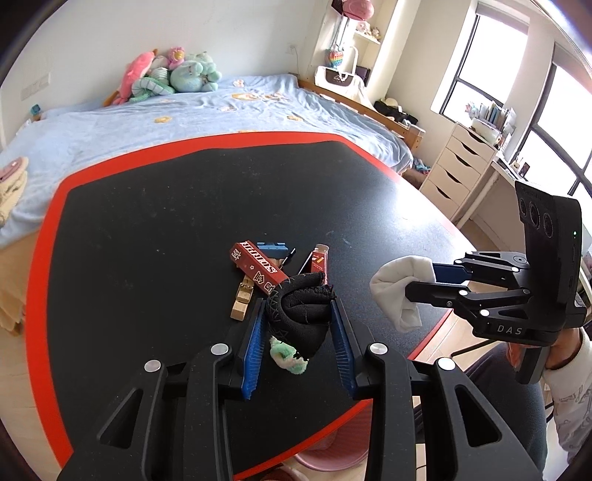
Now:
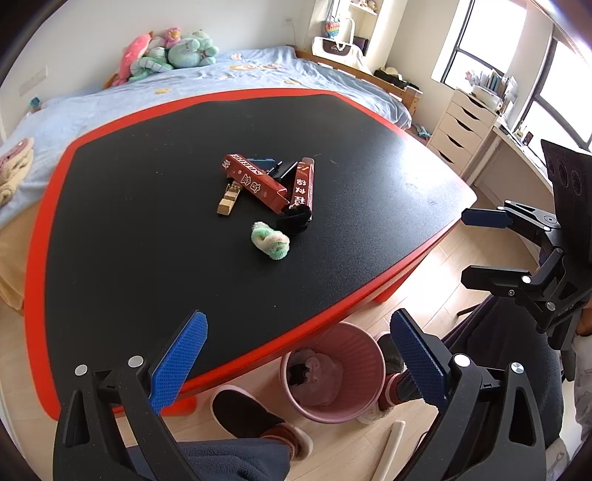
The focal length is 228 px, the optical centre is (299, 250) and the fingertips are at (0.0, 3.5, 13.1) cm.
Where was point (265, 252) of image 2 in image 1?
[285, 369]
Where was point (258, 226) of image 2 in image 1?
[277, 343]
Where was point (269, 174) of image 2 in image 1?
[282, 268]
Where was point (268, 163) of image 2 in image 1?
[280, 252]
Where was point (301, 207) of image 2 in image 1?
[320, 320]
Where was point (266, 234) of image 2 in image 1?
[286, 353]
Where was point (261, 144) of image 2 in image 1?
[270, 218]
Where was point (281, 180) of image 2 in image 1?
[296, 279]
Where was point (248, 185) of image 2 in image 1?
[262, 284]
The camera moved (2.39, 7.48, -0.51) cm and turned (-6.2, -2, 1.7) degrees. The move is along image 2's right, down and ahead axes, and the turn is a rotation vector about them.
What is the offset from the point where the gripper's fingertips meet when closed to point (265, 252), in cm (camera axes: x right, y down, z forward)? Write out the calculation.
In image 1: (285, 369)
Lens distortion: too large to triangulate
Depth by eye ≈ 18.0 cm
Right of the camera = (x - centre x) · depth / focal length = (265 - 299) · 18.0 / 228 = -2.7 cm
Down from the camera = (y - centre y) · depth / focal length = (252 - 250) · 18.0 / 228 = 0.2 cm
From the fingertips = (right, down, depth) - fingertips = (-2.7, 0.2, 18.0) - (0.0, 3.5, 13.1) = (-2.7, -3.3, 4.9) cm
Between the fingers? no
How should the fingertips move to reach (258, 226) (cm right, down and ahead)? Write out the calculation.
In image 1: (277, 343)
Lens distortion: small
With the camera's turn undone = (277, 343) rotated by (6.2, 2, -1.7) degrees = (288, 316)
Parallax in y = 316 - 226 = 90 px
Pixels from centre = 316 - 250 = 66 px
Depth = (focal length · move down - pixels from centre · move ahead) / parallax = (228 · 7.48 - 66 · (-0.51)) / 90 = (1705.44 - (-33.66)) / 90 = 1739.1 / 90 = 19.3 cm
Right of the camera = (x - centre x) · depth / focal length = (258 - 299) · 19.3 / 228 = -3.5 cm
Down from the camera = (y - centre y) · depth / focal length = (226 - 250) · 19.3 / 228 = -2.0 cm
From the fingertips = (right, down, depth) - fingertips = (-3.5, -2.0, 19.3) - (0.0, 3.5, 13.1) = (-3.5, -5.5, 6.2) cm
Between the fingers? no
